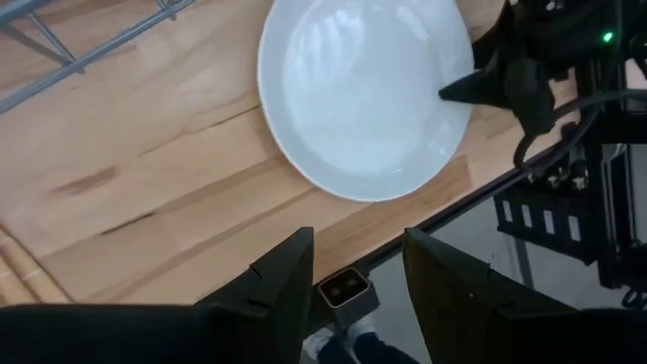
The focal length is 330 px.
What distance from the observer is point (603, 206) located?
48.6 cm

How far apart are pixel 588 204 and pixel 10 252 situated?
0.687 metres

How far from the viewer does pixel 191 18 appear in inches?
10.09

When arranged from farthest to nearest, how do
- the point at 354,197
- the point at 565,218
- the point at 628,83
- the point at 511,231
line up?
the point at 511,231
the point at 565,218
the point at 628,83
the point at 354,197

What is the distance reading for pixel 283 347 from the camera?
0.065 m

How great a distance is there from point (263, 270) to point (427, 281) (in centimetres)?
4.1

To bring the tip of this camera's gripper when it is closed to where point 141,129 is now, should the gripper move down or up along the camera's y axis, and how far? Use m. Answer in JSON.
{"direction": "up", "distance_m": 0.062}

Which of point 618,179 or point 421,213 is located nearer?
point 421,213

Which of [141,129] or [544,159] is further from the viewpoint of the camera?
[544,159]

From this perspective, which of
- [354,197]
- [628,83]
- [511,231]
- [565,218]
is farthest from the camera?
[511,231]

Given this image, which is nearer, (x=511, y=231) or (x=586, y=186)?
(x=586, y=186)

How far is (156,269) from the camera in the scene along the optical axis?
0.896 ft

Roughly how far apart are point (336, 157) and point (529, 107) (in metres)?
0.167

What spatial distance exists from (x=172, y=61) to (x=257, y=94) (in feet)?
0.230

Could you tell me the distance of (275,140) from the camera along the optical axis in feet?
0.933

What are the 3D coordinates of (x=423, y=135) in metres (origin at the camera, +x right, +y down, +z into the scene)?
(0.105, -0.053, 0.356)

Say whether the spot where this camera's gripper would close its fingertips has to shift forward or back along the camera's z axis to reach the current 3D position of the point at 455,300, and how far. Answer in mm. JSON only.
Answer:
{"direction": "back", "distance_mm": 42}

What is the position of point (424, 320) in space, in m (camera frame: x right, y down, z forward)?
(0.026, 0.036, 0.086)

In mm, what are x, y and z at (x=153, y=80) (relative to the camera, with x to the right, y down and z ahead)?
(-135, -81, 252)

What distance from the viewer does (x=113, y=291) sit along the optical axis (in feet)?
0.861

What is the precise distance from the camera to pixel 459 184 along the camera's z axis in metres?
0.394

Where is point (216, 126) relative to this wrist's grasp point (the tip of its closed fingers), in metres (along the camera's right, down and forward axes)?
(-0.103, -0.068, 0.167)

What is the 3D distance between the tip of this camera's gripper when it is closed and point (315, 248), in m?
0.226

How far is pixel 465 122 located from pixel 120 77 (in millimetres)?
329

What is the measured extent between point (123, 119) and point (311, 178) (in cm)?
15.8

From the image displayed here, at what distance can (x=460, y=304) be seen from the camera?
0.066 m

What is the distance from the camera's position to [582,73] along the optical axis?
437mm
